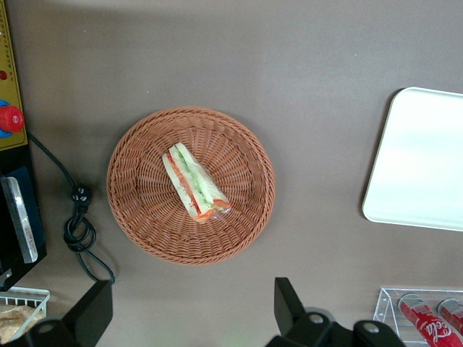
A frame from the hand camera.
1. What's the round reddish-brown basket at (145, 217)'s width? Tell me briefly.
Around 11.4 inches, I'd say.
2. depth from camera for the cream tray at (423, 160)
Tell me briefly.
Roughly 21.4 inches from the viewpoint.
